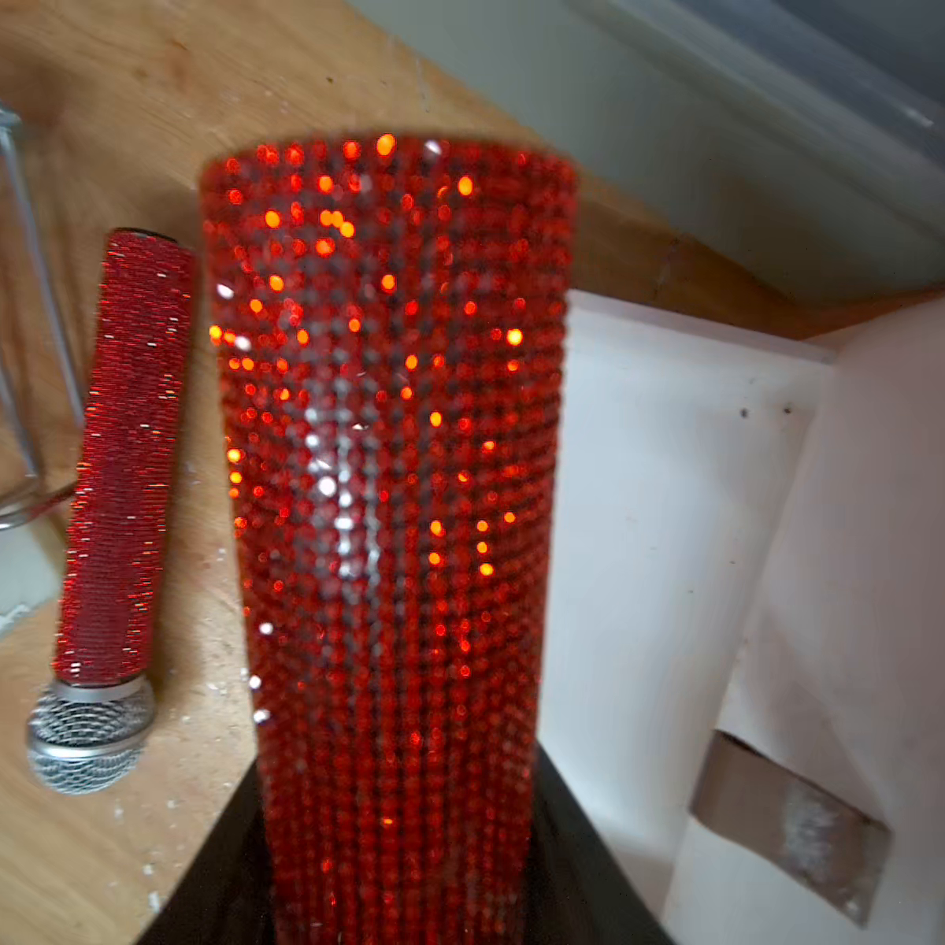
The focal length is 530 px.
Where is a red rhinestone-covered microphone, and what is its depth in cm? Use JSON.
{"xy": [388, 250], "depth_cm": 5.3}
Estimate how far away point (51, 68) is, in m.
0.264
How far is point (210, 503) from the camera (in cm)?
26.7
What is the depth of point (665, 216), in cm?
23.8
